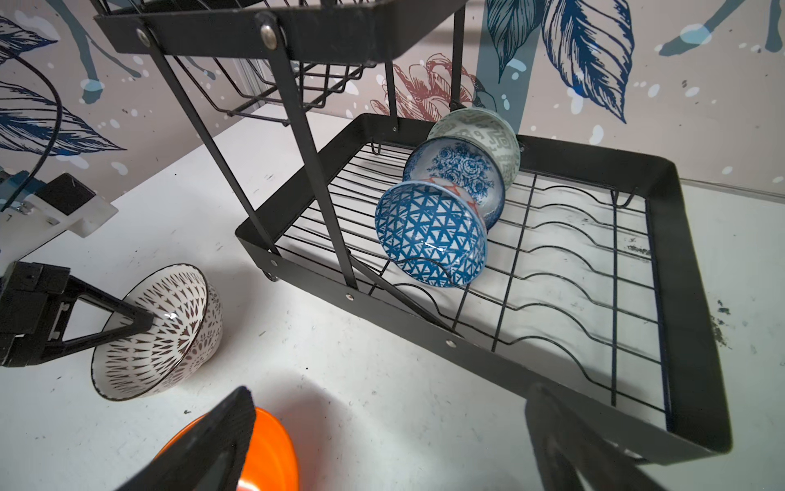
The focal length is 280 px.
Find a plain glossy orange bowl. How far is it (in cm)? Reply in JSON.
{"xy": [271, 459], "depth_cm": 19.7}
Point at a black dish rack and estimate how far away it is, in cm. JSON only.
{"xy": [369, 36], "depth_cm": 9.9}
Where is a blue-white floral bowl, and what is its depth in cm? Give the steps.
Pixel: (448, 157)
Opposite edges: (416, 148), (504, 200)
Size in pixels = sqrt((504 - 416)^2 + (200 - 148)^2) = 102 px
Physical size ≈ 10.6 cm
Depth = focal length * physical size / size in pixels = 280 * 10.6 / 102 = 29.1 cm
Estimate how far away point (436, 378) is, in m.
0.253
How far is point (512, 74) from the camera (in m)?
0.439
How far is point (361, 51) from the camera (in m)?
0.102
